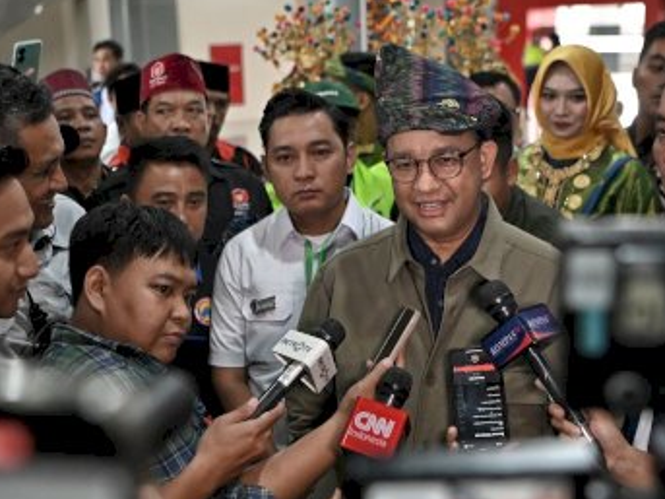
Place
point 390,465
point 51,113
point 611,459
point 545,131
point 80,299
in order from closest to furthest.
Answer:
point 390,465, point 611,459, point 80,299, point 51,113, point 545,131

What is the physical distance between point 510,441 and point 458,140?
1.71 ft

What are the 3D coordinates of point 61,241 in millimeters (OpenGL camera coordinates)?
(-610, 17, -2122)

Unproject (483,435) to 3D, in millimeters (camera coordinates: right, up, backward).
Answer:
(184, -227, -1145)

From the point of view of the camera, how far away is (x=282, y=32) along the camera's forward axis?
4246 millimetres

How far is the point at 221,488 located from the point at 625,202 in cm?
179

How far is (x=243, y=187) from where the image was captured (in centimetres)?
278

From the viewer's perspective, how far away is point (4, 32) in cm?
1062

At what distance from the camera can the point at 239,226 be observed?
2653 millimetres

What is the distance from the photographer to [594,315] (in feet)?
2.35

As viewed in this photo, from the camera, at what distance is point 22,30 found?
1159cm

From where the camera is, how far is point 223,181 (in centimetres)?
277

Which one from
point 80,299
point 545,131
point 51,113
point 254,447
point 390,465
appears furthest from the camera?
point 545,131

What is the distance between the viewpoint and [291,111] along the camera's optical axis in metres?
2.21

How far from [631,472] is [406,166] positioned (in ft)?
2.47

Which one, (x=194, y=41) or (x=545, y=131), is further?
(x=194, y=41)

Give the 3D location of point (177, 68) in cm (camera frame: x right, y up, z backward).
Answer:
(-49, 57, -300)

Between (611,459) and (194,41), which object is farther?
(194,41)

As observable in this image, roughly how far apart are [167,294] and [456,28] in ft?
11.1

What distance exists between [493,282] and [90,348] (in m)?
0.56

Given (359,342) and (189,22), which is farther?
(189,22)

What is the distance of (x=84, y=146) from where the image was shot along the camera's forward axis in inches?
119

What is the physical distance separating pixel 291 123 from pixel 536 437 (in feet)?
3.46
